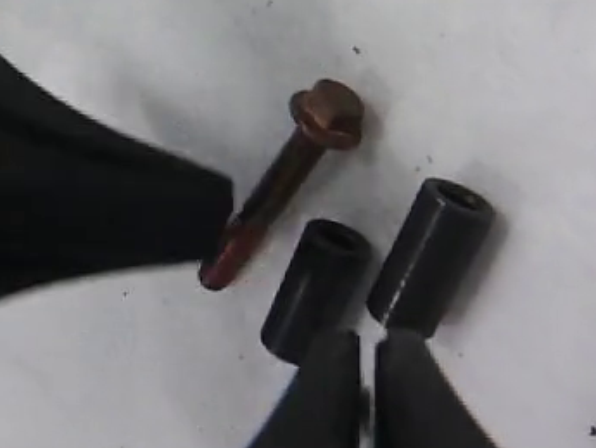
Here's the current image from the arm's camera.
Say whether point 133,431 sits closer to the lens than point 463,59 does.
No
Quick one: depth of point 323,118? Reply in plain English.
The distance between the lens and point 323,118 is 20.4 centimetres.
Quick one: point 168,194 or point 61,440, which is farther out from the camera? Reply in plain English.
Of point 61,440 and point 168,194, the one with the larger depth is point 61,440.
